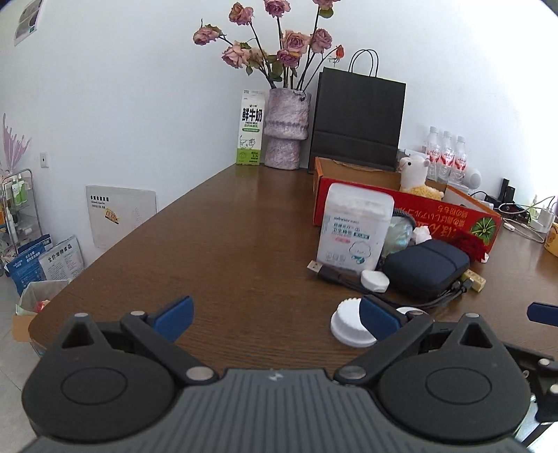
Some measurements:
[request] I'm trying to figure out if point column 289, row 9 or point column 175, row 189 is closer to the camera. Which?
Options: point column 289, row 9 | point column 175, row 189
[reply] point column 289, row 9
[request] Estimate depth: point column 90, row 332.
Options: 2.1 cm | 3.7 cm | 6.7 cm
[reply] 6.7 cm
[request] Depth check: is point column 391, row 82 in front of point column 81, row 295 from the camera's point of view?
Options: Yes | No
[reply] No
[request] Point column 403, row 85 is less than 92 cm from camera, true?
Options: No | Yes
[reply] Yes
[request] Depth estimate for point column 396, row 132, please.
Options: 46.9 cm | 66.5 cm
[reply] 66.5 cm
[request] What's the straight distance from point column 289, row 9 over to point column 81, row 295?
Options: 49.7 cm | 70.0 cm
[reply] 70.0 cm
